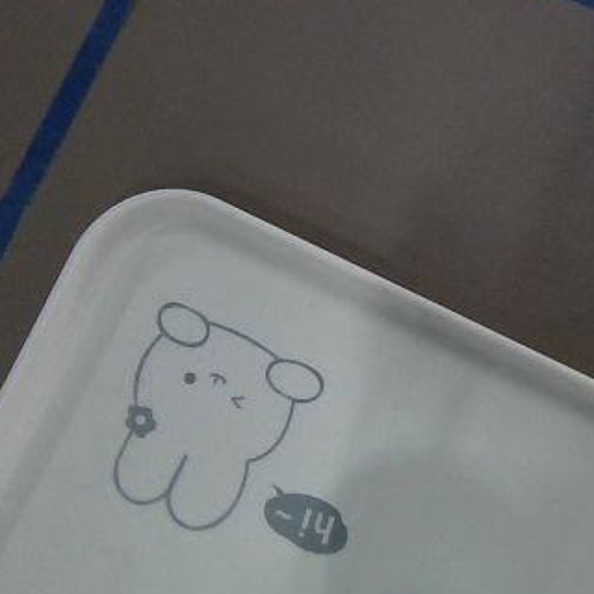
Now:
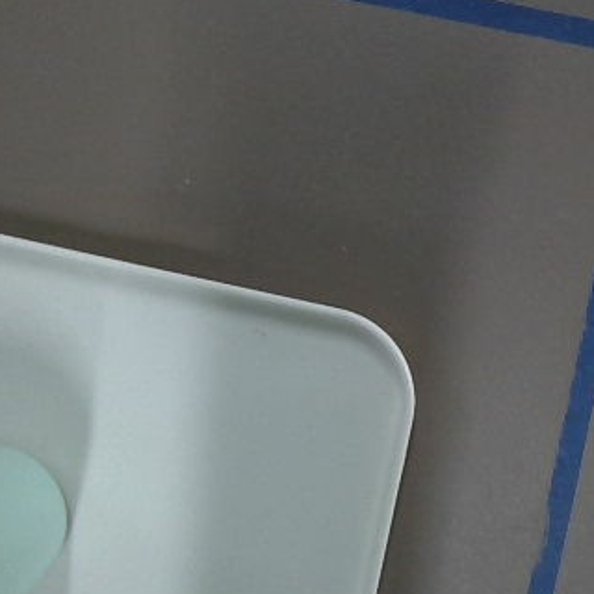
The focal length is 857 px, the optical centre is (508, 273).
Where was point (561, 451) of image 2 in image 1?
out of view
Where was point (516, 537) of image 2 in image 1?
out of view
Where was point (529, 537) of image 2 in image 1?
out of view
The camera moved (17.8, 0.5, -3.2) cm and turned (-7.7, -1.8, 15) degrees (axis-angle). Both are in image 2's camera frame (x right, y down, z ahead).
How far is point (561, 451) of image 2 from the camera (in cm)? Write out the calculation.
Match in image 1: out of view, so can't triangulate
Depth by eye ≈ 33.2 cm
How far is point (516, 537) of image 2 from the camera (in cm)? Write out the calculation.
Match in image 1: out of view, so can't triangulate
Depth by eye ≈ 33.5 cm
